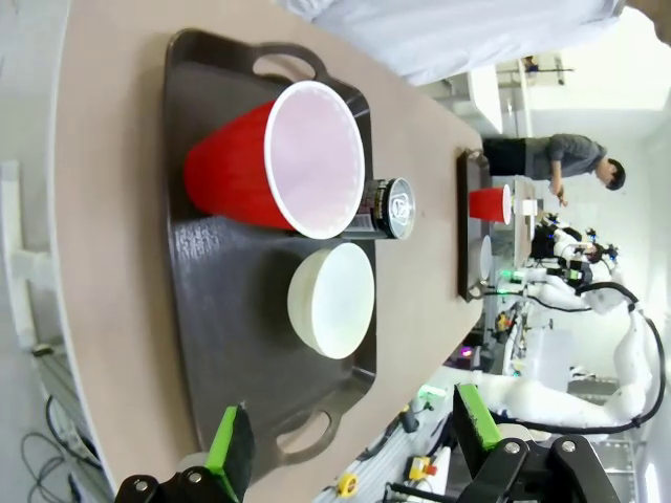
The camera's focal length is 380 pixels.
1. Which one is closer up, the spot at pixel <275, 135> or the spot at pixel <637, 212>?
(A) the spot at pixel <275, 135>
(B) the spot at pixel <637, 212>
A
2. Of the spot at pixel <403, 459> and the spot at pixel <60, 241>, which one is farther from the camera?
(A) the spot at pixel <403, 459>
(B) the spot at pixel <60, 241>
A
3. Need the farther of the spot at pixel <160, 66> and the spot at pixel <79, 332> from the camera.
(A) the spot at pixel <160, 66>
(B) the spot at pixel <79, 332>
A
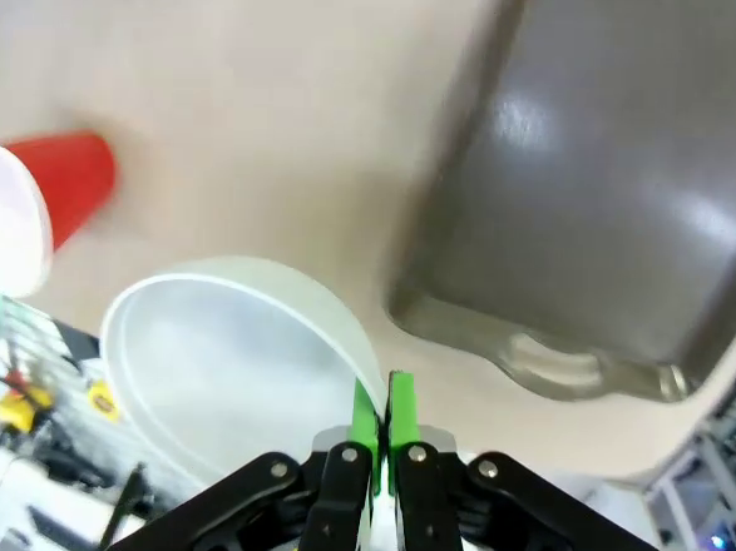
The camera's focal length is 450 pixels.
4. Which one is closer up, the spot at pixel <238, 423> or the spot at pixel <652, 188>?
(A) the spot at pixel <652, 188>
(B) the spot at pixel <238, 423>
B
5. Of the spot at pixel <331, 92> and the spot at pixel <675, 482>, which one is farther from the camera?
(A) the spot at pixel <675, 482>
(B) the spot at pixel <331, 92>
A
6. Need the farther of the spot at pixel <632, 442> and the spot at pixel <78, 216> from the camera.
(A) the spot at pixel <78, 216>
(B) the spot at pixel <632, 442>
B
